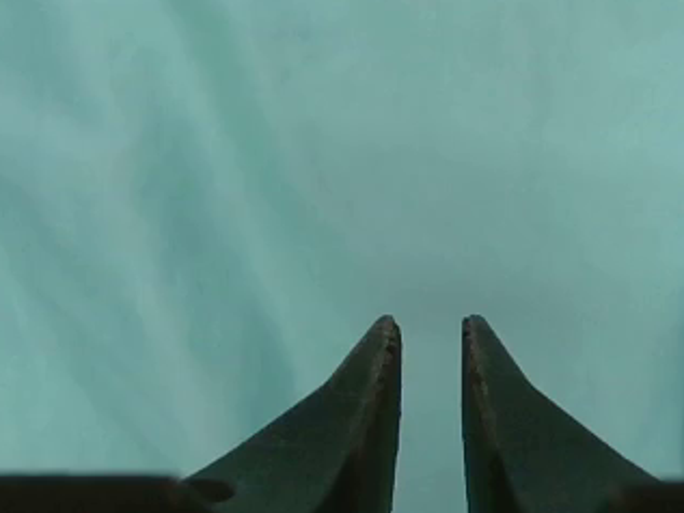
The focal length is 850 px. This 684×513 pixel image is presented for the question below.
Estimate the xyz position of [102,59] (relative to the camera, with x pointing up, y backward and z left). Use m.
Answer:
(0.055, -0.242, 0.066)

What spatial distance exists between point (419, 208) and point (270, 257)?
44mm

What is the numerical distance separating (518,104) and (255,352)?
0.333 feet

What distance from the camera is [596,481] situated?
3.04 inches

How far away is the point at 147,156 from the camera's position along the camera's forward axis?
0.800 feet

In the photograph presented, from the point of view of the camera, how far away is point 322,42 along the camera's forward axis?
0.748ft

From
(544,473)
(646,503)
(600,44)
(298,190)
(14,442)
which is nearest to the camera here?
(646,503)

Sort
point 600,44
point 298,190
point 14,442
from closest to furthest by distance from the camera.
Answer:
point 600,44
point 298,190
point 14,442

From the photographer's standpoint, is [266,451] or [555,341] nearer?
[266,451]

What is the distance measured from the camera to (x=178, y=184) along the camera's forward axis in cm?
24.3

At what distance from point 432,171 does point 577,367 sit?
0.219 feet

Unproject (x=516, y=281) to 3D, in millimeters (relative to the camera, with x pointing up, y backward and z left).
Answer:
(-7, -228, -48)

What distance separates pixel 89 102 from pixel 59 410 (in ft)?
0.301

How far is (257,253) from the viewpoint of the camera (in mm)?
242

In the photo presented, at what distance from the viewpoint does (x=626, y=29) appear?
210 millimetres

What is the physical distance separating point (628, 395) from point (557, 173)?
6.4 centimetres

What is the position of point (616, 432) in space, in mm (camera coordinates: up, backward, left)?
(-49, -229, -76)

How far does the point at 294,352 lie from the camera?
24.4 cm

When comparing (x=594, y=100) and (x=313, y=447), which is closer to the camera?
(x=313, y=447)

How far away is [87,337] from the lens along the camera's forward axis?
0.257 m

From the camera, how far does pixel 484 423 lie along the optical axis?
0.096 metres

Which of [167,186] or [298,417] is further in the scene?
[167,186]

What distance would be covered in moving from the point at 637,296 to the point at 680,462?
48mm
